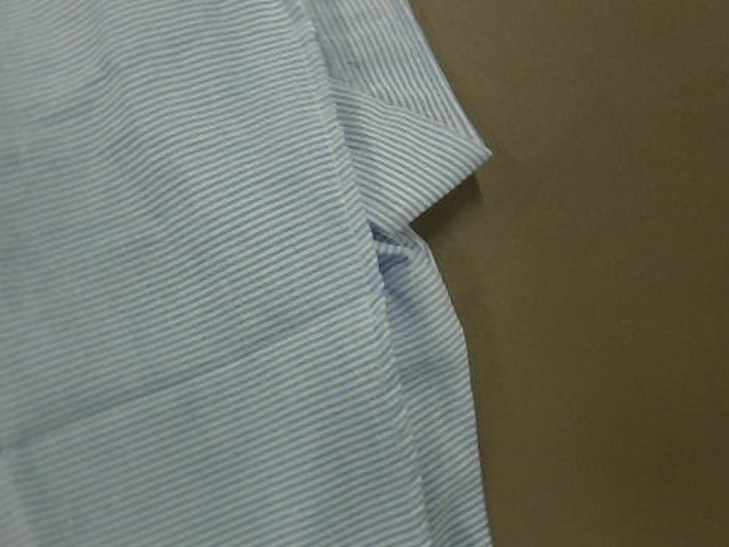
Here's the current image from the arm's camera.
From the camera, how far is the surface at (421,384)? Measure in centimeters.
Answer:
23.1
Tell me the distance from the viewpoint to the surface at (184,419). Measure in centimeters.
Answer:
22.0
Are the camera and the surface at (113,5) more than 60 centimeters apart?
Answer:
no
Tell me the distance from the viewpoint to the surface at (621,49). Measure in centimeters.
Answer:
26.9
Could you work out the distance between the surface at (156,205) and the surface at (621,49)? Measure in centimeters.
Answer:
18.0
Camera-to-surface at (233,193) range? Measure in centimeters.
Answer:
24.0
